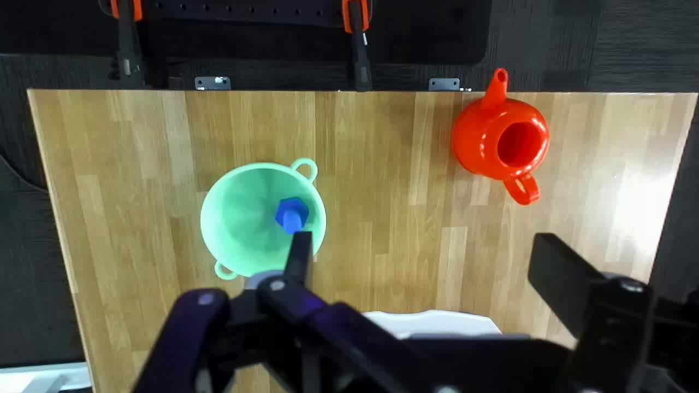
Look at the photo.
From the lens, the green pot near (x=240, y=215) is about 22 inches away.
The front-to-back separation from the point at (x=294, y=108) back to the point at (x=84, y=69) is 24 inches.
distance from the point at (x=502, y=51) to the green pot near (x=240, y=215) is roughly 41 inches
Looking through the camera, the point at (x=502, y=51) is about 49 inches away.
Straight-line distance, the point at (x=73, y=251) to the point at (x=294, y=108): 14 inches.
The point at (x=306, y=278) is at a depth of 5 inches.
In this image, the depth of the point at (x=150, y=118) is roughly 20 inches.
